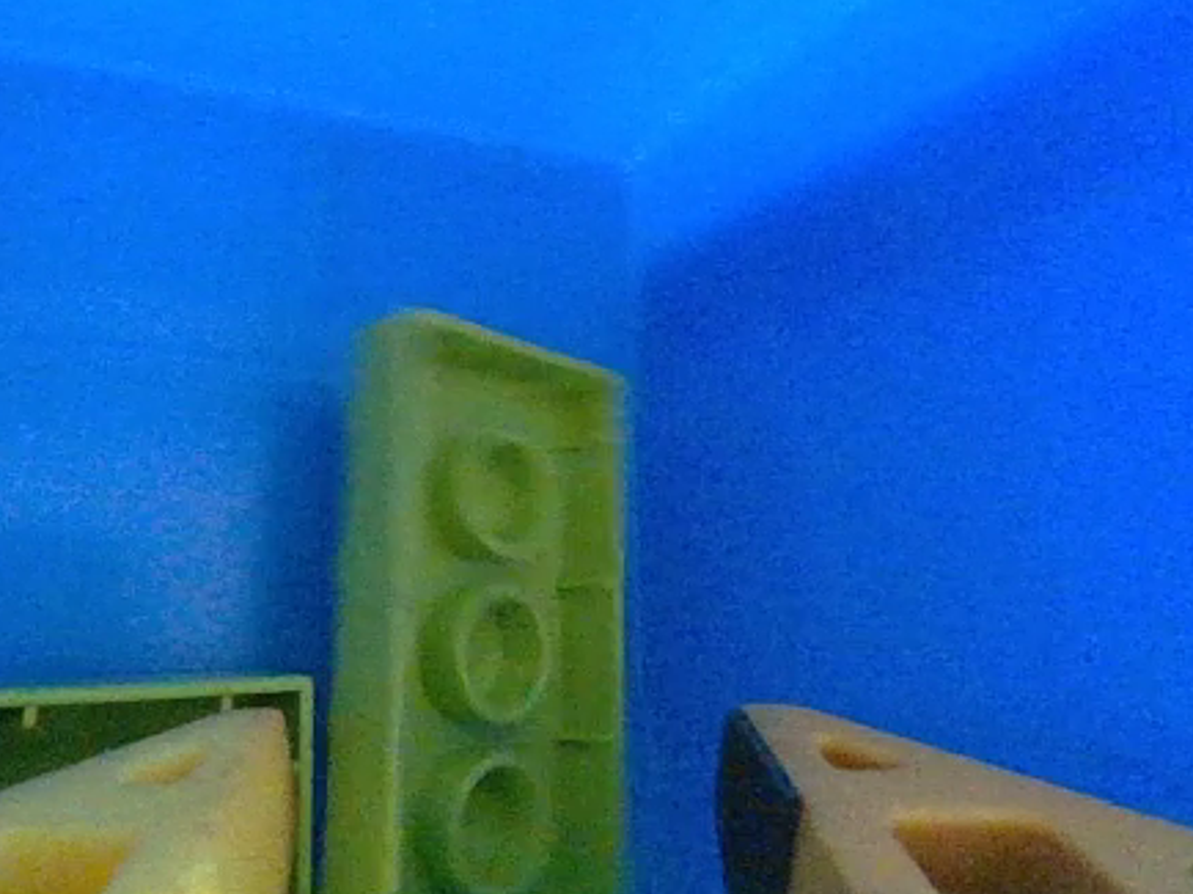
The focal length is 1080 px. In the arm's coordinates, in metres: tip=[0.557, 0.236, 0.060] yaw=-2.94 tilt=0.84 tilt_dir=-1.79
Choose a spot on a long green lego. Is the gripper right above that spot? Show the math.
Long green lego: at (482, 661)
Going straight down, the gripper lands at: (480, 764)
Offset right in the image ≈ 0.001 m
Offset up in the image ≈ 0.009 m
Image right, in the arm's axes = (cos(yaw), sin(yaw)) = (cos(-2.94), sin(-2.94)) = (-0.980, -0.200)
Image up, in the arm's axes = (-sin(yaw), cos(yaw)) = (0.200, -0.980)
Move = offset right · image right + offset up · image up = 0.001 · (-0.980, -0.200) + 0.009 · (0.200, -0.980) = (0.001, -0.009) m
Goal = tip + move = (0.557, 0.236) + (0.001, -0.009) = (0.558, 0.227) m
Length of the move = √(0.001² + (-0.009)²) = 0.009 m
Lined up (within 0.02 m)? 0.009 < 0.02, so yes
